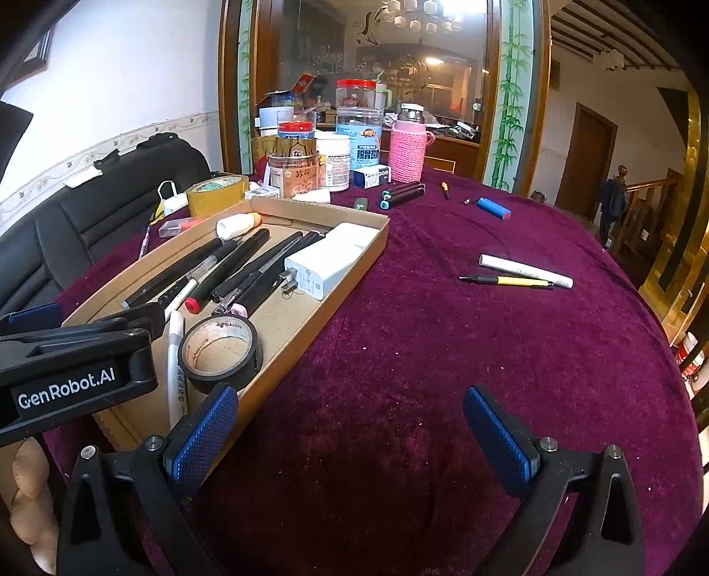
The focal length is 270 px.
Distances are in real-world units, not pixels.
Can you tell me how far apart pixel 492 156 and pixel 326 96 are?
956 millimetres

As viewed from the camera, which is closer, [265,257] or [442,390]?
[442,390]

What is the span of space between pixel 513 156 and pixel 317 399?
1499 millimetres

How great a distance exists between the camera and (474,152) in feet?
3.37

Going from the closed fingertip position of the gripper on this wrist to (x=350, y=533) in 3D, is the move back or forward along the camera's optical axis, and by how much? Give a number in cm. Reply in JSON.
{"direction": "back", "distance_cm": 2.8}

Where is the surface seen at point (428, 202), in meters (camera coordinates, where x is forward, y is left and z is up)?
(0.464, -0.144, 0.189)

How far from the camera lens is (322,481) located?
0.12 meters

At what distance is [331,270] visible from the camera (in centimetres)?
21.7

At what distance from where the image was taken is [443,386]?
17.4 cm

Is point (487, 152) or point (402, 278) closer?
point (402, 278)

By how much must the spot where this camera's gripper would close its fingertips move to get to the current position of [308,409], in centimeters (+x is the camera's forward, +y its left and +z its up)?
(2.8, 2.7, -2.8)

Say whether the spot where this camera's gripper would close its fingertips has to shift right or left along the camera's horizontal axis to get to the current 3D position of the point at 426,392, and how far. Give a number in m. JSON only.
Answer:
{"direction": "right", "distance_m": 0.049}

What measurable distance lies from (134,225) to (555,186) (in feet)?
17.40

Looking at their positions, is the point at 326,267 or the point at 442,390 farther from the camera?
the point at 326,267

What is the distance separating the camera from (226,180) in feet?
1.33

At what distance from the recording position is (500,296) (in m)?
0.26

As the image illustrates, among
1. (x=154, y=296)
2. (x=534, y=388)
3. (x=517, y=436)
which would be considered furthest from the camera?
(x=154, y=296)

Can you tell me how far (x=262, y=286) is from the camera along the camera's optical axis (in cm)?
22.2

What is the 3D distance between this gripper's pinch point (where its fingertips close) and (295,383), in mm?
57

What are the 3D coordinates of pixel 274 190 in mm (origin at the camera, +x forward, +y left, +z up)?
(379, 116, 174)

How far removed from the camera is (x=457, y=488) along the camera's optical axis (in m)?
0.12

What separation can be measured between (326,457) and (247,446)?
1.82 inches

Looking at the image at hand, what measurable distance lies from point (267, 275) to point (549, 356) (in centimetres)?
26.5

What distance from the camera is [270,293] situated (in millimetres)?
229

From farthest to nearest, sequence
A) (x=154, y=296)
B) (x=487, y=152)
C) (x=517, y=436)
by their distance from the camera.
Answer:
(x=487, y=152) > (x=154, y=296) > (x=517, y=436)

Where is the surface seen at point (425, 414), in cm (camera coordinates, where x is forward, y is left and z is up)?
(15.8, -4.7, -6.9)

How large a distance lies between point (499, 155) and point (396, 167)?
3.269 ft
